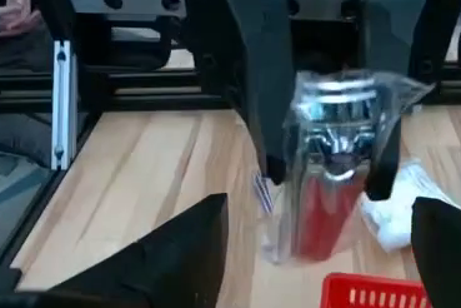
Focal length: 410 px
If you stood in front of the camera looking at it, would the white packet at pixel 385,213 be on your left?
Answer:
Yes.
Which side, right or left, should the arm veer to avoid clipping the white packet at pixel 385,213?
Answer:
Left.
